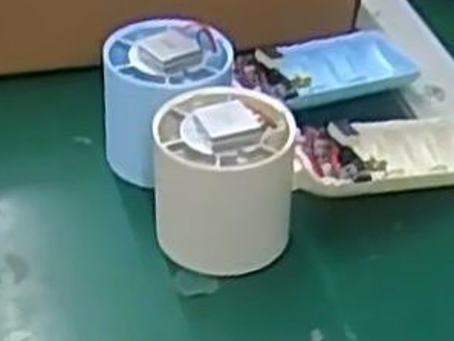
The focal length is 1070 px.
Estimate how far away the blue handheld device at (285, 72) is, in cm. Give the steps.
Opposite edges: (106, 161), (395, 45)
Real span ~ 13.9 cm
Span in pixels = sqrt((395 - 106)**2 + (161 - 45)**2) = 311 px
Depth = focal length * real span / span in pixels = 1070 * 13.9 / 311 = 47.8 cm
